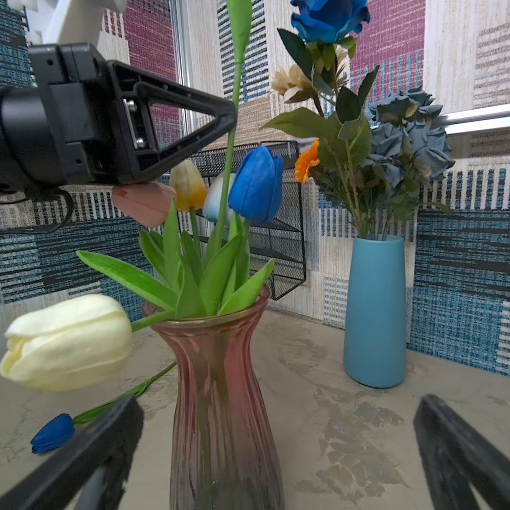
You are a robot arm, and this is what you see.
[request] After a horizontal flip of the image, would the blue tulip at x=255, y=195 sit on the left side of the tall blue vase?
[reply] no
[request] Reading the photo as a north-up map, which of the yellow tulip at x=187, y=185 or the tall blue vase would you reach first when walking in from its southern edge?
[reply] the tall blue vase
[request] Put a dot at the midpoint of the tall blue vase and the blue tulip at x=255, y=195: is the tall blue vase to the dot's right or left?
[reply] right
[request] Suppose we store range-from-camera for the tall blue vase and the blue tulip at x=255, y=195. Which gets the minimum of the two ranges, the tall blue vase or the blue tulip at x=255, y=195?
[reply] the blue tulip
